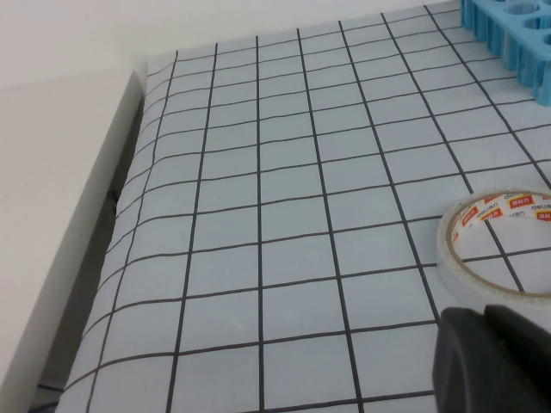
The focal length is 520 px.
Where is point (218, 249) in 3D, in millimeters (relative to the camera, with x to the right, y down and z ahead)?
(-40, 25, 355)

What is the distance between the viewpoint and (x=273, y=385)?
10.65 inches

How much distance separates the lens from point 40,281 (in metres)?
0.37

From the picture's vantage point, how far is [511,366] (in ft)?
0.28

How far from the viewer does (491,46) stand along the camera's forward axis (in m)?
0.50

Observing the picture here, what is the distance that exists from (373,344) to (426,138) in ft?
0.64

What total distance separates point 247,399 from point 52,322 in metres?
0.17

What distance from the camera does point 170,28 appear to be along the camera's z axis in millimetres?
623

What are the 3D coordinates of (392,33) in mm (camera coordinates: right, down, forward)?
(124, -191, 567)

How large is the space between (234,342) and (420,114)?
255 millimetres

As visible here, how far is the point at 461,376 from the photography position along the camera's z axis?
0.09m

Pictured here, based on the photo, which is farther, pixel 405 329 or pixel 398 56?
pixel 398 56

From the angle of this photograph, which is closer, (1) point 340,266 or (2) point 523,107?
(1) point 340,266

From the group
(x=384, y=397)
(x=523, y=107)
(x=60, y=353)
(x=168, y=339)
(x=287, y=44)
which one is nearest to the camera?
(x=384, y=397)

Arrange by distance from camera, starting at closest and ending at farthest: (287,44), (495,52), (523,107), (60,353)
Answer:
1. (60,353)
2. (523,107)
3. (495,52)
4. (287,44)

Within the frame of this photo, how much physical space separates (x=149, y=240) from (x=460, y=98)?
0.921 feet

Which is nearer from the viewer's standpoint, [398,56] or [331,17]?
[398,56]

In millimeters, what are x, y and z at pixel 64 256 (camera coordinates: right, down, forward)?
(-162, 34, 403)

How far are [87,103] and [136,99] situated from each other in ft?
0.20

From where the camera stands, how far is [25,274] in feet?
1.26

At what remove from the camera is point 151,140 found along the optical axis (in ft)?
1.61

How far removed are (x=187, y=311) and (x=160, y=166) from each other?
17.0 centimetres

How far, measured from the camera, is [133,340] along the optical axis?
308mm
